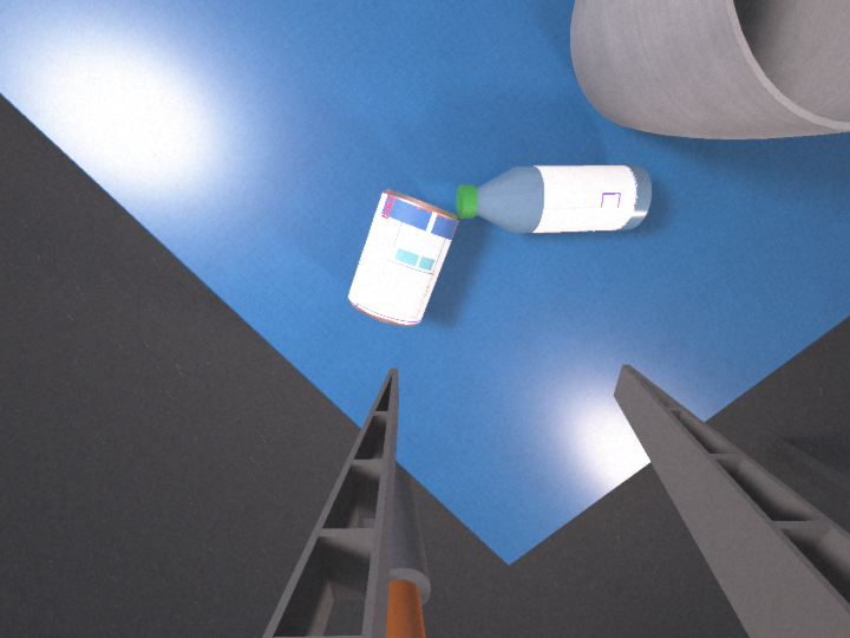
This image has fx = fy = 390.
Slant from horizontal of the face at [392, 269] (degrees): 16°
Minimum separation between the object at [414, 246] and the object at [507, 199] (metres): 0.004m
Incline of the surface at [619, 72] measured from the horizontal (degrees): 81°
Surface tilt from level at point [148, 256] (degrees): 0°
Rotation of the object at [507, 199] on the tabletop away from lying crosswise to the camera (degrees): 1°
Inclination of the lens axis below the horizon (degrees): 70°
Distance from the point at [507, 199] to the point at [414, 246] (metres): 0.096m
